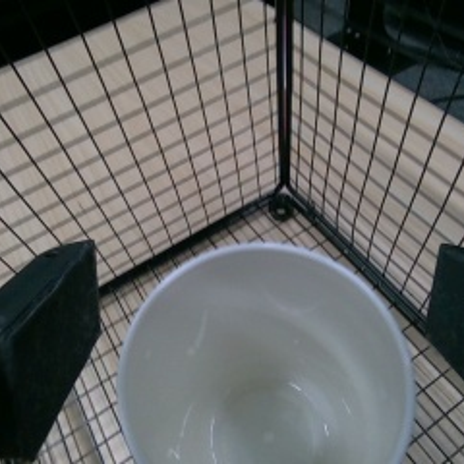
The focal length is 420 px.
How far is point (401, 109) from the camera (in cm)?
30.3
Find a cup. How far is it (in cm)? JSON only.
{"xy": [267, 356], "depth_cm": 16.3}
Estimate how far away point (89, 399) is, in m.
0.21
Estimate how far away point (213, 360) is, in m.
0.15
